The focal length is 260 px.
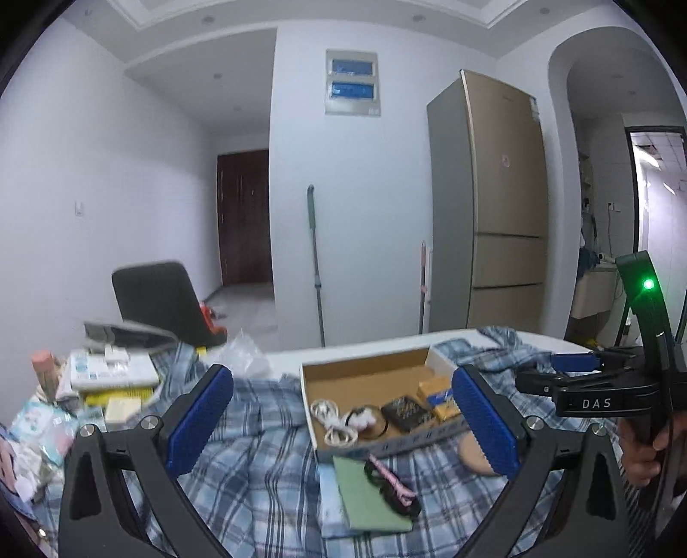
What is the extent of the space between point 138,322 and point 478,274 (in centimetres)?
144.6

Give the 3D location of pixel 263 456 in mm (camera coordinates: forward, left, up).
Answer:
(265, 97, -204)

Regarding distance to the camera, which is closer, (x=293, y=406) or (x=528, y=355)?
(x=293, y=406)

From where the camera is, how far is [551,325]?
1.35 m

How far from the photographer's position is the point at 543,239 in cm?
107.0

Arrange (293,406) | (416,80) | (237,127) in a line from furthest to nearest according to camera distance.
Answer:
(237,127), (416,80), (293,406)

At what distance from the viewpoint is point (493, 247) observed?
1.05 metres

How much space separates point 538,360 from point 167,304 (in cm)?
110.1

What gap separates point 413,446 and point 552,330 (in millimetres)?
1722

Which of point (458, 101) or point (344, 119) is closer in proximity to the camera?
point (458, 101)

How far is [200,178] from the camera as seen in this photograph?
9.679 feet

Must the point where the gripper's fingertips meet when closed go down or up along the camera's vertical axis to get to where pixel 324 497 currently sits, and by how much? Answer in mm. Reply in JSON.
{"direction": "down", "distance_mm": 159}

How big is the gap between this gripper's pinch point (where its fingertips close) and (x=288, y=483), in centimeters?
19.6

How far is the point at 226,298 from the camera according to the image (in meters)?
3.46

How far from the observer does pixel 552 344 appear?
501mm

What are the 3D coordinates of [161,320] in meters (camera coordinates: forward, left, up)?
(0.822, 0.685, -0.117)

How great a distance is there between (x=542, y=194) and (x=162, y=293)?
1.78 m

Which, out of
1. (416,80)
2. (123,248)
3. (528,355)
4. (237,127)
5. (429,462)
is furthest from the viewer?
(237,127)

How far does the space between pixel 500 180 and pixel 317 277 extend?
1.08 meters

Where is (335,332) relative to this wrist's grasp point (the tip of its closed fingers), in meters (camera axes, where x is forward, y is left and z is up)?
(1.447, 0.048, -0.224)

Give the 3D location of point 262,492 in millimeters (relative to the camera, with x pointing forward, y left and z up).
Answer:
(212, 87, -218)

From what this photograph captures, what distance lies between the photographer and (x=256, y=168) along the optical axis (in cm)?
359.9

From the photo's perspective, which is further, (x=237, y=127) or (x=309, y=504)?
(x=237, y=127)

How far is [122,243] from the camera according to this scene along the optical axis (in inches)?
58.15

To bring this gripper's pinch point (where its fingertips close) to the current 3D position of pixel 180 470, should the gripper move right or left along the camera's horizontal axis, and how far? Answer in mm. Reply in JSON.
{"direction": "left", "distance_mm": 50}

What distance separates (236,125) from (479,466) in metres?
4.13

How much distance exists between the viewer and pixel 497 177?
3.171 feet
